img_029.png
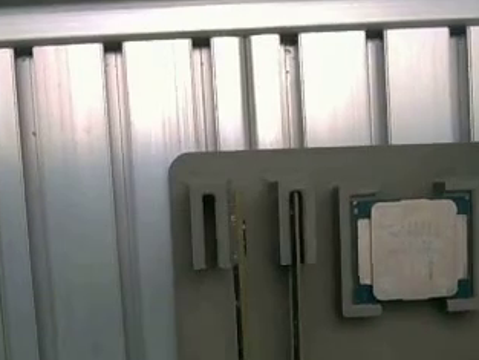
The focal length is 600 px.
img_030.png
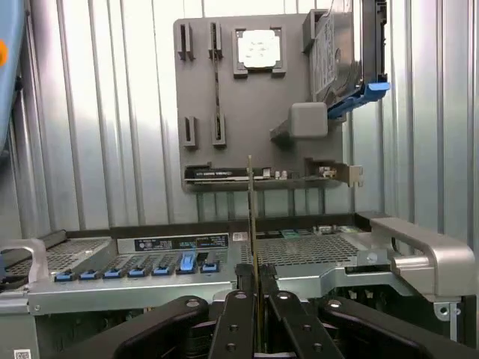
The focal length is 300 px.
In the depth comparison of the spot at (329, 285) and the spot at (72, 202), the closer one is the spot at (329, 285).
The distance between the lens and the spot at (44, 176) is 38cm.
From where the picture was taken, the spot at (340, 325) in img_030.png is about 10cm away.
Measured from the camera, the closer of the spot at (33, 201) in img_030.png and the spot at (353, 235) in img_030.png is the spot at (353, 235) in img_030.png.
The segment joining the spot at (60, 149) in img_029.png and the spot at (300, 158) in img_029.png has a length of 11cm.
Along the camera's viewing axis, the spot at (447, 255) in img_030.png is 22cm out.
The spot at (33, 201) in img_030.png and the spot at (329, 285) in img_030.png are 38cm apart.
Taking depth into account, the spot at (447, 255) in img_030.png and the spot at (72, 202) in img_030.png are 41cm apart.
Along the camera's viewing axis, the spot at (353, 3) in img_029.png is 29cm out.
